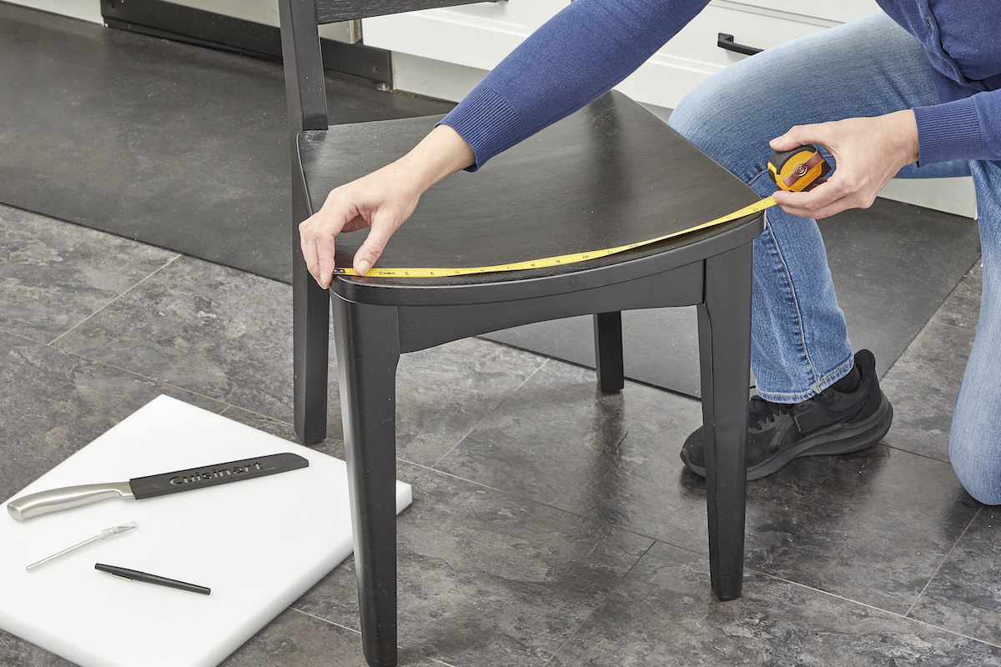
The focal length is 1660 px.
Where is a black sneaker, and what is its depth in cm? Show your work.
Location: (809, 426)
Edges: (685, 464), (887, 400)
Apparent span = sqrt((887 - 685)^2 + (464 - 400)^2) = 212 px
Actual span: about 25.3 cm
Depth = focal length * actual span / apparent span = 1660 * 25.3 / 212 = 198.1 cm
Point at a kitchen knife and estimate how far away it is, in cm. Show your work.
Location: (154, 485)
Edges: (7, 509), (307, 461)
Apparent span = sqrt((307 - 7)^2 + (509 - 461)^2) = 304 px
Actual span: about 34.5 cm
Depth = focal length * actual span / apparent span = 1660 * 34.5 / 304 = 188.4 cm
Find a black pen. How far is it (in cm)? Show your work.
Location: (150, 578)
Edges: (94, 565), (211, 591)
Apparent span = sqrt((211 - 94)^2 + (591 - 565)^2) = 120 px
Actual span: about 12.7 cm
Depth = focal length * actual span / apparent span = 1660 * 12.7 / 120 = 175.7 cm
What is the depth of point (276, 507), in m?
1.883
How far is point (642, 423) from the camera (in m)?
2.070
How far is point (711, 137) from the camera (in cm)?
186.6
